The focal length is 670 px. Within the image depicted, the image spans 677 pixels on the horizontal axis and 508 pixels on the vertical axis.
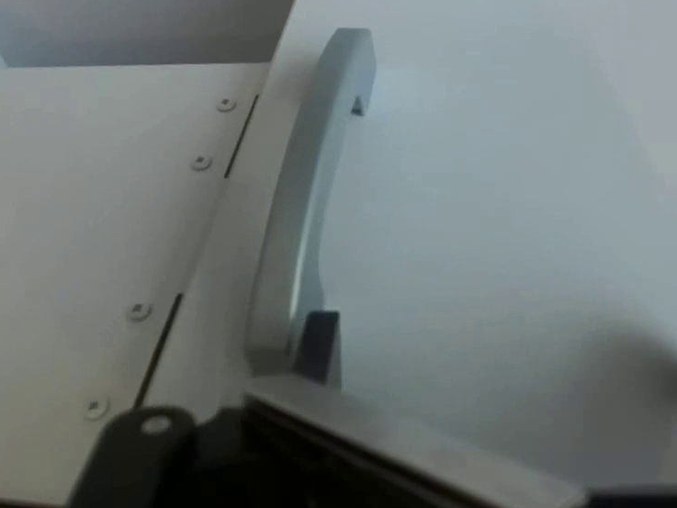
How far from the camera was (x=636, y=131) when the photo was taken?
0.682ft

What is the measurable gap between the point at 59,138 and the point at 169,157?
0.052m

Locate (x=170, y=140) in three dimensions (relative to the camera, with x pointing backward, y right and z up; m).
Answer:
(-0.270, -0.065, 0.045)

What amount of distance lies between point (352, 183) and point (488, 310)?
65mm

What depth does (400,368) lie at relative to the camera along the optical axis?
17.8cm

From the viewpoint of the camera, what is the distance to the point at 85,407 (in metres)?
0.207

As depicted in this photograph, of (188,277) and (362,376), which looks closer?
(362,376)

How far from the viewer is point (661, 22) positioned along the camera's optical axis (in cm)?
23.4

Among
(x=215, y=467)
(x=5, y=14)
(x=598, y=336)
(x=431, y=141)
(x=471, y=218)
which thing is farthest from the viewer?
(x=5, y=14)

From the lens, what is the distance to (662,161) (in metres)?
0.199

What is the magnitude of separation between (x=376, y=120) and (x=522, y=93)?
0.169 ft

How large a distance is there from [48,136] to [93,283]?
0.277 ft

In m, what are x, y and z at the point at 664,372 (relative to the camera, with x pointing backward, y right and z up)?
(-0.163, 0.081, -0.030)

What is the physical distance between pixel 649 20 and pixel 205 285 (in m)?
0.182

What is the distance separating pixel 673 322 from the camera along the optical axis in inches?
6.68

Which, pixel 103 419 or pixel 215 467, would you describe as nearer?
pixel 215 467

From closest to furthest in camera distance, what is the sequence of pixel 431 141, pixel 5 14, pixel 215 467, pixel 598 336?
pixel 215 467 → pixel 598 336 → pixel 431 141 → pixel 5 14

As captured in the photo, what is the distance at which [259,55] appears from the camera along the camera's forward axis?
40.7cm

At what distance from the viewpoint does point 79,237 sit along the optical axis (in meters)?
0.248

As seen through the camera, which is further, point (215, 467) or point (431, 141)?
point (431, 141)

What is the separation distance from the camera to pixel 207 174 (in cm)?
25.5

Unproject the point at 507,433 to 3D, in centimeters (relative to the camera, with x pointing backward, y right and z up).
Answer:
(-16.3, 4.1, -4.4)

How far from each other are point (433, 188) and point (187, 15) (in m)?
0.247
